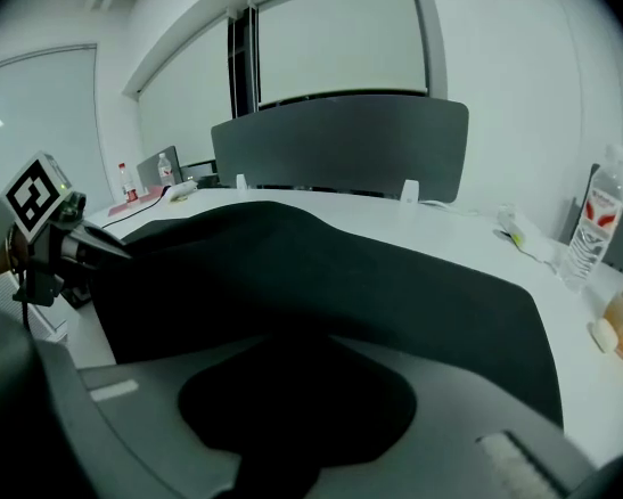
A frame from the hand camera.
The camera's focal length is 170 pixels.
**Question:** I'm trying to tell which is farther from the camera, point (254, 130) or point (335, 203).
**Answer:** Point (254, 130)

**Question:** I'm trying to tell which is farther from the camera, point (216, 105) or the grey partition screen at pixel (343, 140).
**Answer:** Point (216, 105)

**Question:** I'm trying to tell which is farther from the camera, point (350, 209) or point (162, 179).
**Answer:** Point (162, 179)

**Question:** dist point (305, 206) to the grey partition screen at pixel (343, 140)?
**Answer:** Roughly 0.20 m

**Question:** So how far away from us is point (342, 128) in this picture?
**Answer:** Roughly 0.37 m

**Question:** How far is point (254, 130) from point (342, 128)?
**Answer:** Roughly 0.27 m

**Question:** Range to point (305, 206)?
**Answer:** Roughly 0.37 m

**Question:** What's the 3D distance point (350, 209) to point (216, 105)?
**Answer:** Roughly 0.91 m

